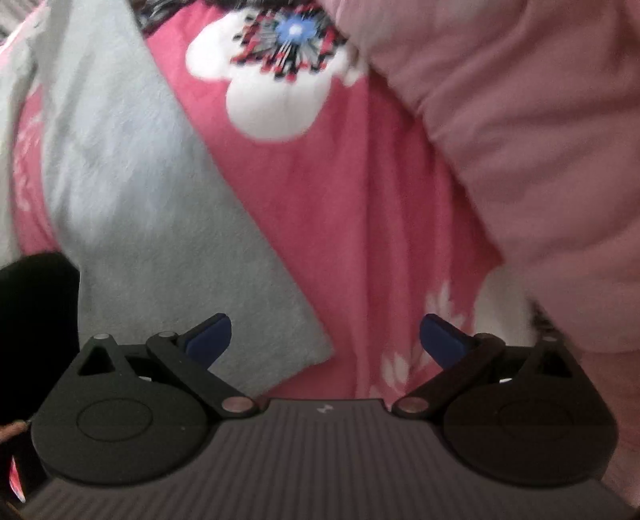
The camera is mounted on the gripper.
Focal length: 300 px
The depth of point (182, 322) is 0.205 metres.
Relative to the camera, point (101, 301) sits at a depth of 0.204 metres.
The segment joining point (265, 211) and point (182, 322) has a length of 0.105 metres.
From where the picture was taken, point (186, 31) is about 0.217 metres away.
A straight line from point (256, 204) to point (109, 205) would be 0.138 metres long.
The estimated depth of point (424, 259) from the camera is 0.205 metres.
